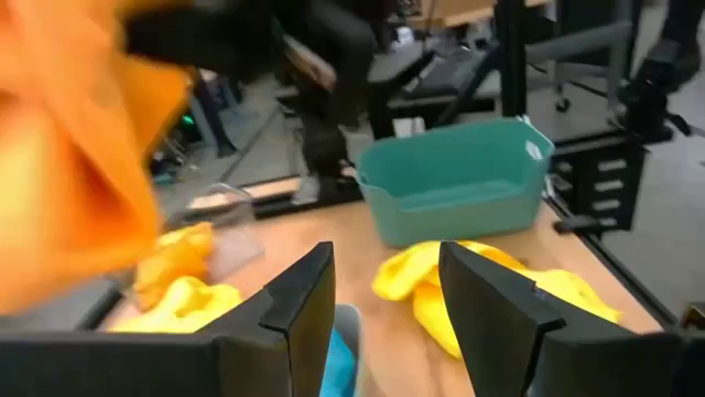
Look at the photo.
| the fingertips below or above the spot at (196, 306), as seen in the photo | Above |
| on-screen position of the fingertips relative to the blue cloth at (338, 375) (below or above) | Above |
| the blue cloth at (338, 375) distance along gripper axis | 15.1 cm |
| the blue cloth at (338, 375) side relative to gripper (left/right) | Left |
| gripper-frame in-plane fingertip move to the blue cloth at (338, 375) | 2.6 cm to the left, 20.0 cm down |
